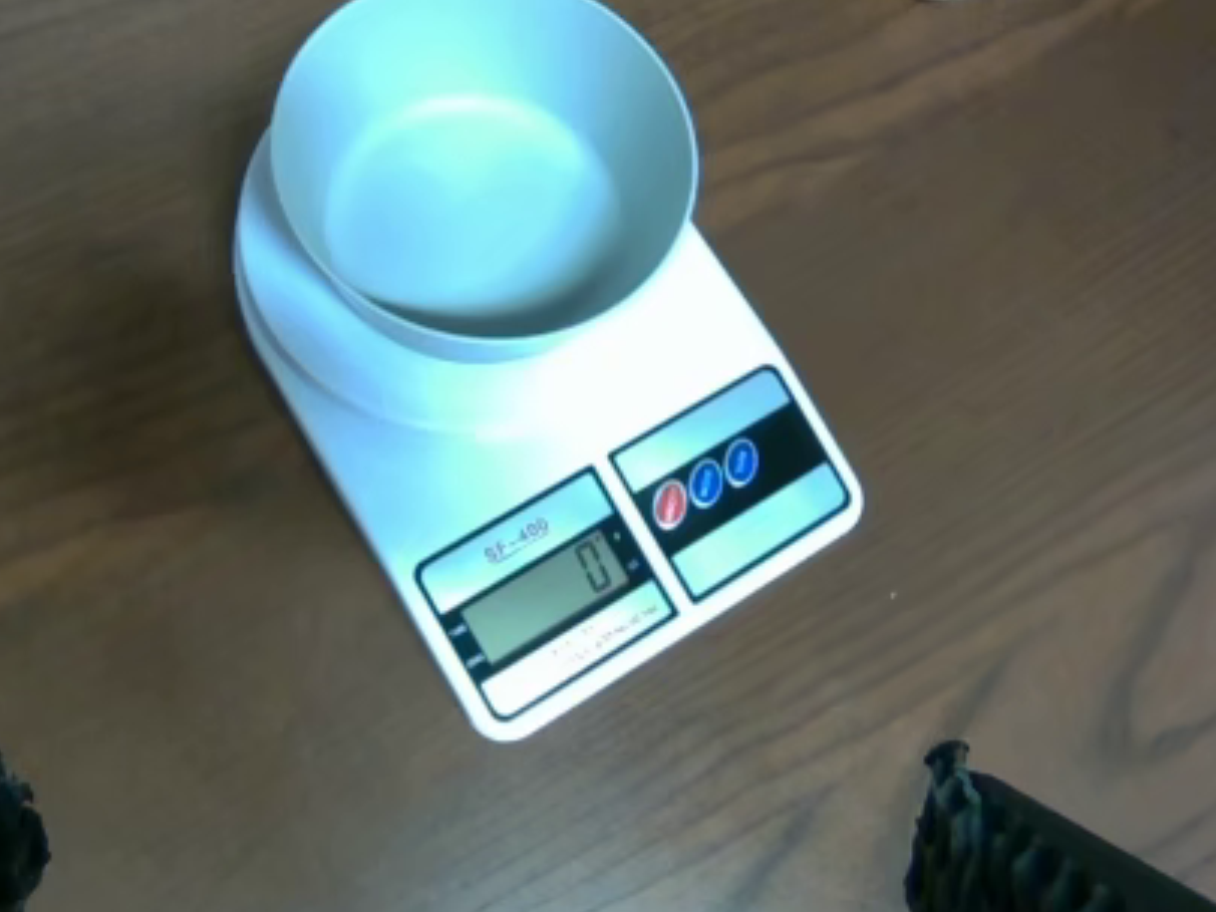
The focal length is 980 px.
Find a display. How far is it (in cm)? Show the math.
Position in the image: (579, 573)
Edge pixels: (477, 637), (614, 555)
Size in pixels = √((614 − 477)² + (637 − 555)²) = 160 px
Physical size ≈ 5.1 cm
Distance = focal length × physical size / size in pixels = 980 × 5.1 / 160 = 31.2 cm
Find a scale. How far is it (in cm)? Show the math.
Position in the image: (591, 483)
Edge pixels: (330, 475), (711, 251)
Size in pixels = √((711 − 330)² + (475 − 251)²) = 442 px
Physical size ≈ 15.1 cm
Distance = focal length × physical size / size in pixels = 980 × 15.1 / 442 = 33.5 cm
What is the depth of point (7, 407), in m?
0.324
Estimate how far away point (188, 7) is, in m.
0.372
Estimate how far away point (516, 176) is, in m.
0.317
